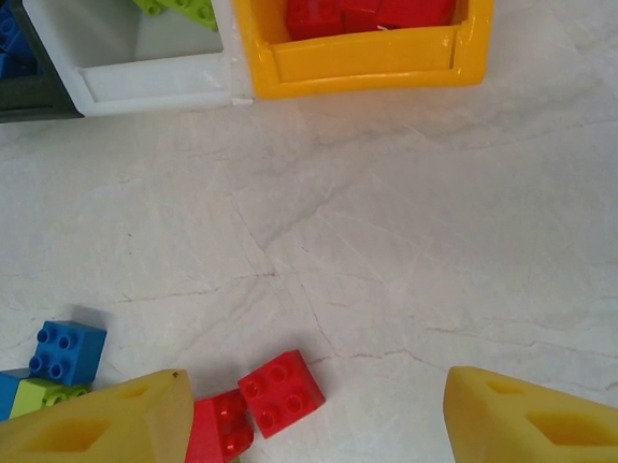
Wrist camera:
**Question:** Checking: how far is pixel (x=472, y=277) from the red brick located at (x=282, y=392) in cm?
**Answer:** 11.2 cm.

**Question:** How far is it from pixel (x=480, y=9) over to pixel (x=489, y=186) in cm?
**Answer:** 8.5 cm.

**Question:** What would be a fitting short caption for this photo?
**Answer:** Sorting toy bricks by color

**Question:** Is pixel (x=472, y=277) less than 30 cm from the camera? Return a boolean.
**Answer:** True

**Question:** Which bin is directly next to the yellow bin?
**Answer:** The white bin

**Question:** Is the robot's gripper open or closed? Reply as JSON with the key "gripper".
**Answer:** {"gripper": "open"}

